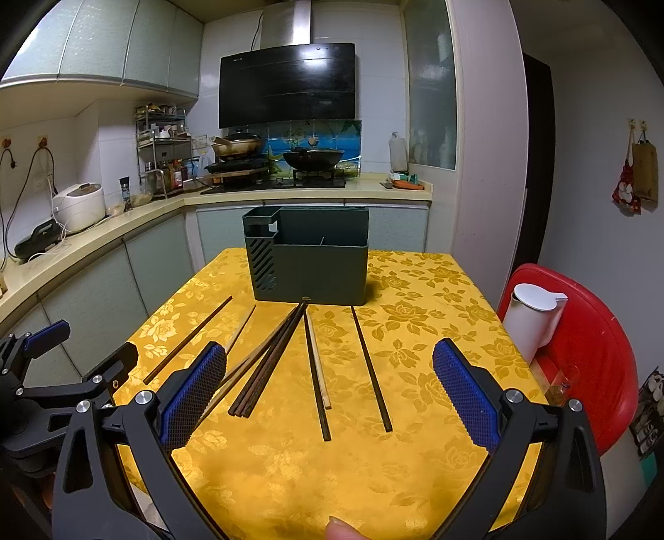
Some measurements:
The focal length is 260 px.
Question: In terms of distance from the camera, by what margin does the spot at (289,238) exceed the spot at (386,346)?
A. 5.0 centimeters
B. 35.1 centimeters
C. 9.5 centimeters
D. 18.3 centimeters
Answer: C.

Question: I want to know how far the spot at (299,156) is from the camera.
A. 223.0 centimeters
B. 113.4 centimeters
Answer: B.

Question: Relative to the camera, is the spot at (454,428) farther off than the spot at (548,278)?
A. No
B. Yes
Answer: A.

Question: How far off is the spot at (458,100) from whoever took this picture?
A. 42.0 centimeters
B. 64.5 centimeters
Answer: B.

